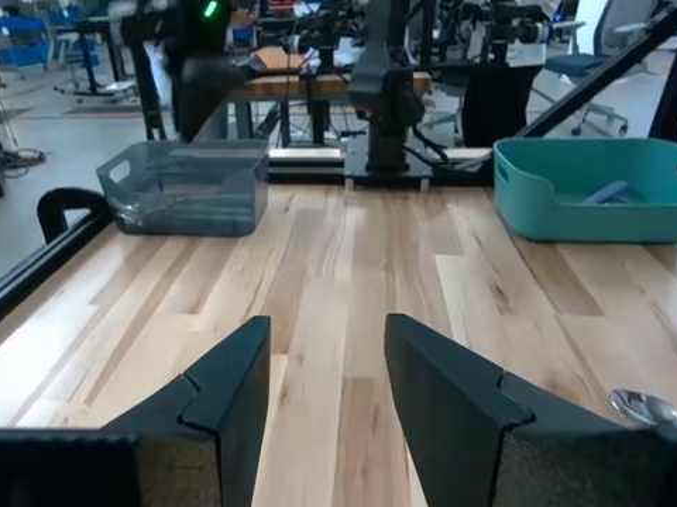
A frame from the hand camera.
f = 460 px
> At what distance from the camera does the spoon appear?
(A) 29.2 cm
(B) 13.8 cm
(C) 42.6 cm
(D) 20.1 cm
(A)
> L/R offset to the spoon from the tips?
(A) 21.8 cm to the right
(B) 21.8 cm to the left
(A)
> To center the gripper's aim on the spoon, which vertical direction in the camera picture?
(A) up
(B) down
(B)
